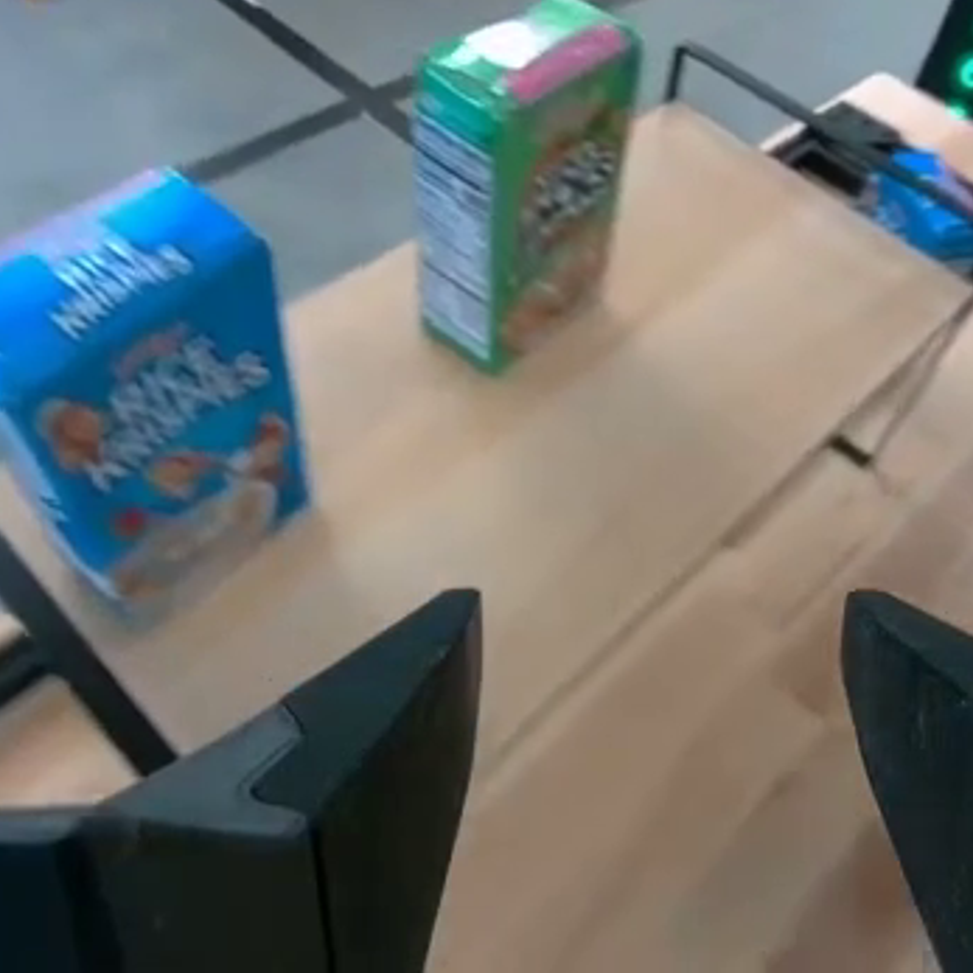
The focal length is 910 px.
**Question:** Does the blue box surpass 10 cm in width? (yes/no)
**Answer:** No.

